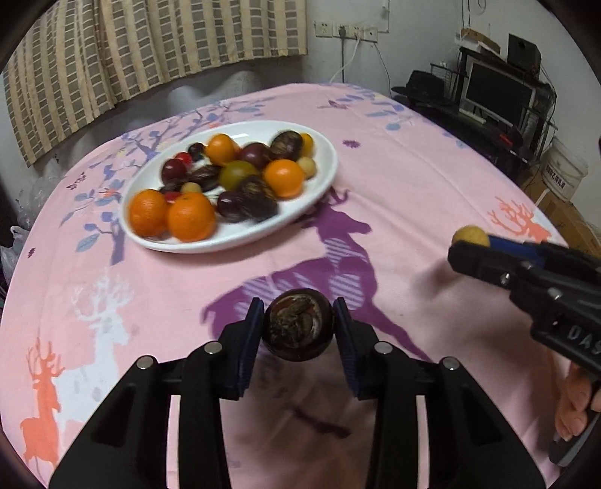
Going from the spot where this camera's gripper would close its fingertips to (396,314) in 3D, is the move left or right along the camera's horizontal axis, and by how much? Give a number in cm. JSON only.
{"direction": "right", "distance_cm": 7.2}

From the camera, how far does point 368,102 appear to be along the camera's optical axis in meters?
0.441

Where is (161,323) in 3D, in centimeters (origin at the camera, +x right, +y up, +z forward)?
(-10.7, -5.9, 15.2)

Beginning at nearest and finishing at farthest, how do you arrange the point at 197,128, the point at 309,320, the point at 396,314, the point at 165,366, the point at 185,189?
the point at 165,366 → the point at 309,320 → the point at 396,314 → the point at 185,189 → the point at 197,128

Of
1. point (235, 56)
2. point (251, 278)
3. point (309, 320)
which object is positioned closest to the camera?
point (309, 320)

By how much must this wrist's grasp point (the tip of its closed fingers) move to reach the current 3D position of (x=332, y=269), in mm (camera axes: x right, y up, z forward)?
(28, 18, 50)

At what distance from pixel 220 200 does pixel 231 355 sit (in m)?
0.148

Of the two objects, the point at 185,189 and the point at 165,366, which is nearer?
the point at 165,366

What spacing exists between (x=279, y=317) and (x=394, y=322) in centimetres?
9.2

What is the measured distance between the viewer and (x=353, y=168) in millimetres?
270

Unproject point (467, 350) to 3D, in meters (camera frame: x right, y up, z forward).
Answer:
(0.126, -0.076, 0.124)

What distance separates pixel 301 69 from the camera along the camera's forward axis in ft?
2.706

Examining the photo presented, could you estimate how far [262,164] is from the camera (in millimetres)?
235

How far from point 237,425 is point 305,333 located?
84 millimetres

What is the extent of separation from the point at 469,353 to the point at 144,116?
117.9 cm

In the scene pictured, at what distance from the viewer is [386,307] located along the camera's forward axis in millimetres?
156

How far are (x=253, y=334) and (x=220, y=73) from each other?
1040 mm

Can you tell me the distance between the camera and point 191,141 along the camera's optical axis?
0.301 meters

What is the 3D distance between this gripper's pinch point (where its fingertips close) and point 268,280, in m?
0.051

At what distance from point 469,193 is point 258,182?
255mm

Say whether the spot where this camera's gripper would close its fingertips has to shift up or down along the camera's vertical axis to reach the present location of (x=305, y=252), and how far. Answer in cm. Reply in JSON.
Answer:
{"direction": "up", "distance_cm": 3.1}

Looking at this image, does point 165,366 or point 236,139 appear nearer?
point 165,366

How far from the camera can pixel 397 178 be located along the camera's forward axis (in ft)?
0.829

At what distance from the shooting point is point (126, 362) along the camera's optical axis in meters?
0.129

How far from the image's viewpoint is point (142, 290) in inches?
6.68

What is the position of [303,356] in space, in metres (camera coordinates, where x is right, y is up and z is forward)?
(0.003, -0.050, 0.099)

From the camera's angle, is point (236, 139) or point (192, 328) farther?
point (236, 139)
